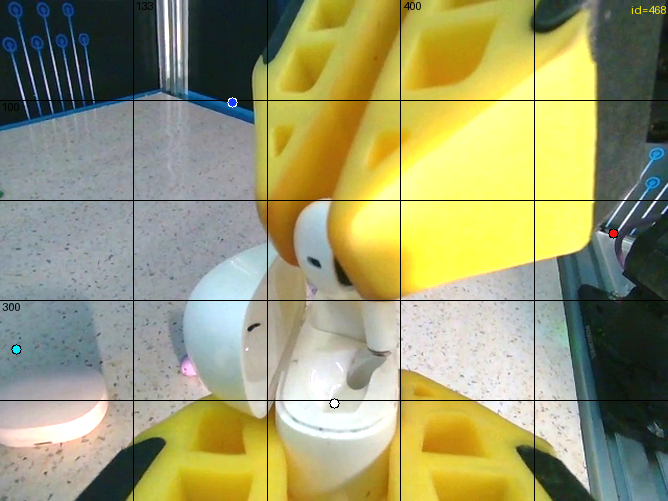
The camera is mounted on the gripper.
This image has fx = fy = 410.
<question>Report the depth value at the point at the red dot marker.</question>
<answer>62.1 centimeters</answer>
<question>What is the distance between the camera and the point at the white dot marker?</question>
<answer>6.4 centimeters</answer>
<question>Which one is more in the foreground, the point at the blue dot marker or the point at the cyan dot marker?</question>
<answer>the point at the cyan dot marker</answer>
